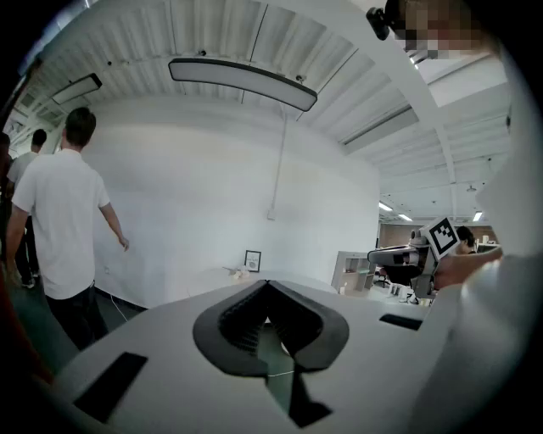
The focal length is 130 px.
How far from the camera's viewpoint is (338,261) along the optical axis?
5.119ft

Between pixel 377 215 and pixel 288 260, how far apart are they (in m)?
1.862

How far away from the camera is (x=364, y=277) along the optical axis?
63.60 inches

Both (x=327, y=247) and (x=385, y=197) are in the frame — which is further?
(x=385, y=197)

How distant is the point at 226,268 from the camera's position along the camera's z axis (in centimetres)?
116.8

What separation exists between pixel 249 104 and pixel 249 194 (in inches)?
44.81

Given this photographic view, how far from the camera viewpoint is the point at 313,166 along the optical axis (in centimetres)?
147.9

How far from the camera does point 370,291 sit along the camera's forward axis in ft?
5.271

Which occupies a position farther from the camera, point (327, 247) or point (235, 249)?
point (327, 247)

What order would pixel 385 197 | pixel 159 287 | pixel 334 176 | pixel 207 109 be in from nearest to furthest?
pixel 159 287 → pixel 207 109 → pixel 334 176 → pixel 385 197

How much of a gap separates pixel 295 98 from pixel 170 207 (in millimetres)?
1438

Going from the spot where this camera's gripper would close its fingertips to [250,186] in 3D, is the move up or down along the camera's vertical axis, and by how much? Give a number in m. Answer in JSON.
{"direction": "up", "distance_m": 0.355}

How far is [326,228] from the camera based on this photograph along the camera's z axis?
152.0 cm

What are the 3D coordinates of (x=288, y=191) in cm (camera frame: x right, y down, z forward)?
(19.5, -27.4, 137.3)

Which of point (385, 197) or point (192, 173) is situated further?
point (385, 197)

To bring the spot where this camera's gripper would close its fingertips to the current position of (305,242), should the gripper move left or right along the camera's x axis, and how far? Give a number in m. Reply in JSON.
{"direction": "right", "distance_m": 0.382}

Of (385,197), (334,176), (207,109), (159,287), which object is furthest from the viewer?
(385,197)

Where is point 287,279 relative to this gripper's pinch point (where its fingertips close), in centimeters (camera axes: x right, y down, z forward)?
(14.9, 55.0, 105.3)

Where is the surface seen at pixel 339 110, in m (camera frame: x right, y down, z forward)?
(0.796, -1.236, 1.125)

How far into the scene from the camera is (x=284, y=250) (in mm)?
1349

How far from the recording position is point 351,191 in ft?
5.508

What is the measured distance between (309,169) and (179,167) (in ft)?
4.622

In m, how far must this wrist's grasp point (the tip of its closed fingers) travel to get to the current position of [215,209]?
1.171

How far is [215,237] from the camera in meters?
1.145

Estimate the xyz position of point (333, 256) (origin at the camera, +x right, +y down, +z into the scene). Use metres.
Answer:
(0.831, 0.523, 1.559)

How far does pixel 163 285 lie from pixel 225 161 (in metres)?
1.401

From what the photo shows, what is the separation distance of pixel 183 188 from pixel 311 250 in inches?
59.67
